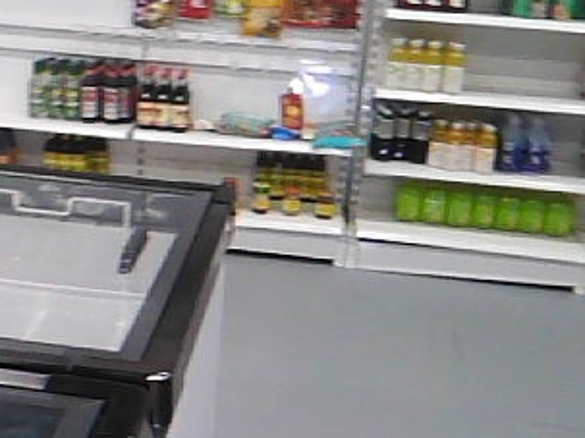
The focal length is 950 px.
point (477, 176) distance from lens (meters) ... 3.96
point (178, 315) depth (meters) ... 1.18
point (491, 124) distance from point (477, 176) (meters) ... 0.26
point (375, 246) to point (468, 392) straight line (meters) ... 1.08
sensor-to-point (468, 392) distance (meters) ... 3.02
point (533, 253) distance from viewpoint (meters) ... 3.97
point (491, 124) depth from viewpoint (meters) ... 4.08
